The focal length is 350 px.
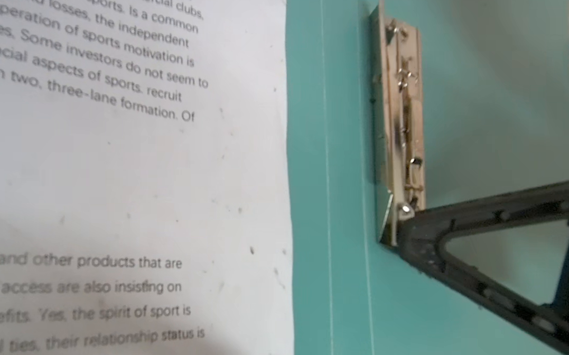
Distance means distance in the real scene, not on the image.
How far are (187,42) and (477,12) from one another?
19.3 centimetres

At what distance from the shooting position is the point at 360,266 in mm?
141

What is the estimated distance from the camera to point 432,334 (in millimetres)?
157

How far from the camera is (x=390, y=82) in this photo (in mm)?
166

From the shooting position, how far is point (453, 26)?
0.728 feet

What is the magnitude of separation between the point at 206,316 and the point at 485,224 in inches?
3.94

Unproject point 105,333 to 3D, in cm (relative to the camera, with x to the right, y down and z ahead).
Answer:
(-4.6, 3.7, 8.1)

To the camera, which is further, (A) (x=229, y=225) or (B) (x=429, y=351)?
(B) (x=429, y=351)

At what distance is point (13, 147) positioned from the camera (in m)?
0.080

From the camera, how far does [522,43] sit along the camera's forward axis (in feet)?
0.904

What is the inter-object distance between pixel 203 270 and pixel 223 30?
77mm

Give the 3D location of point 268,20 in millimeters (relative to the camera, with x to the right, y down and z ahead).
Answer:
(-8, -52, 142)

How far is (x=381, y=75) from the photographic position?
6.56 inches

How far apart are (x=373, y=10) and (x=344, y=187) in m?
0.081

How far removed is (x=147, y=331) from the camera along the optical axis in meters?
0.087

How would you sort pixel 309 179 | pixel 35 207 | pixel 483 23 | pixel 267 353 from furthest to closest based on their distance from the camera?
pixel 483 23 > pixel 309 179 > pixel 267 353 > pixel 35 207

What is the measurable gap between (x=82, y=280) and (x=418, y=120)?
14.5 cm

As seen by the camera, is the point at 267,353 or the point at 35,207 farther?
the point at 267,353

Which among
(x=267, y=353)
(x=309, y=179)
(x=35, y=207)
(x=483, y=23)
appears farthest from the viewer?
(x=483, y=23)

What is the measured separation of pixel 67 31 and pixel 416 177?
13.5 centimetres

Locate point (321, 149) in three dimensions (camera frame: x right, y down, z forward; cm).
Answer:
(1.3, -0.9, 14.2)

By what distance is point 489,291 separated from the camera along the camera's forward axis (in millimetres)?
132

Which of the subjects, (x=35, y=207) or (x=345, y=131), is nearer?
(x=35, y=207)
